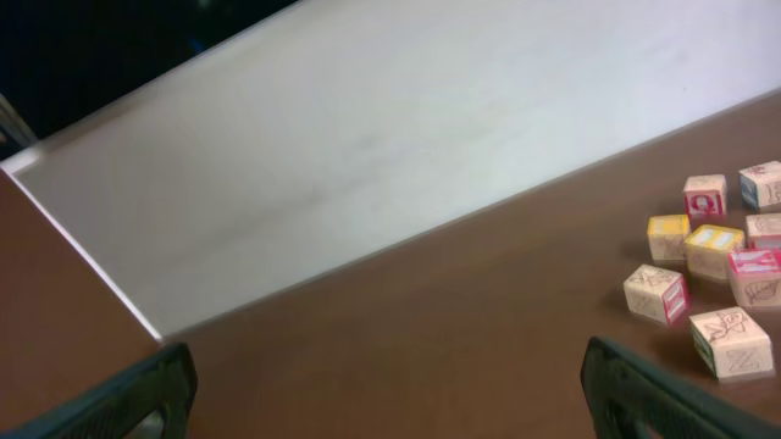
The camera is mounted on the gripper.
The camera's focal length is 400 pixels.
Subtracting the camera distance of the cream cube near (734, 345) from that of the pale cream block near (705, 187), is the result positive or negative? Answer: Positive
To protect a centred gripper from the cream cube near (734, 345), on which side should a bumper pad go, right or left? Answer: Right
Which side of centre, right or left, is the only one the cream cube near (734, 345) is present in? Answer: Right
Would shoving the pale cream block near (705, 187) rightward bring it closer to the middle of the picture? Answer: No
